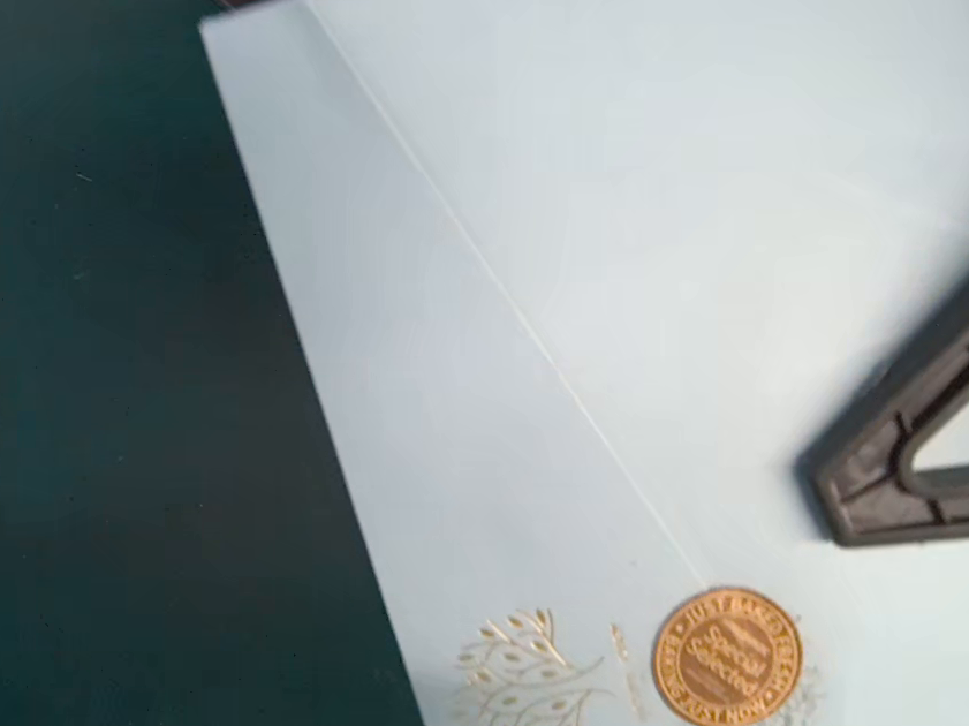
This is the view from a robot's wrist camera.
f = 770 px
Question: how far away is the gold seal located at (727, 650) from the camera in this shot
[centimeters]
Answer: about 13 cm

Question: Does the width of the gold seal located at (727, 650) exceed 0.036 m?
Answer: no

